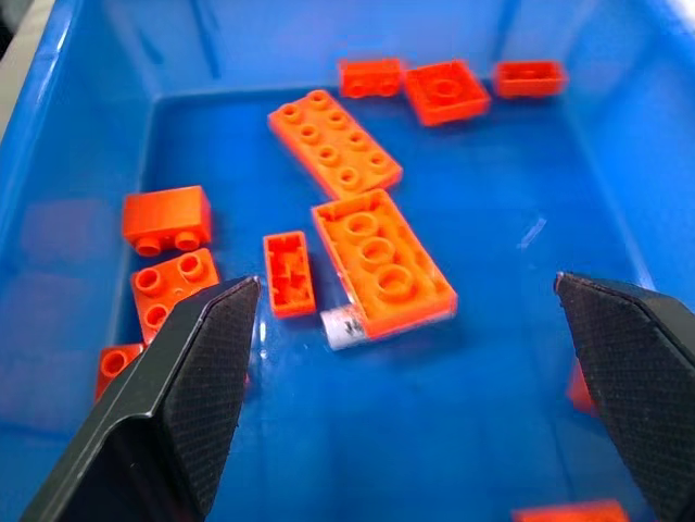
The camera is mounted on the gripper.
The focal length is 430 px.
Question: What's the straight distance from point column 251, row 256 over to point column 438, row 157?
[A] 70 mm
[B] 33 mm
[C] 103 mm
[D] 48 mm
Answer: C

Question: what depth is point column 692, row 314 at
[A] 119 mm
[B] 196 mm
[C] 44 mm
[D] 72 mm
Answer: D

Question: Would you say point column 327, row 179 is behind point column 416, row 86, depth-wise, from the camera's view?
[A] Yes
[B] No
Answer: B

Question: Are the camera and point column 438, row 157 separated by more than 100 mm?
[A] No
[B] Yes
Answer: B

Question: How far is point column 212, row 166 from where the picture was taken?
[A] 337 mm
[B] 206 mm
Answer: B

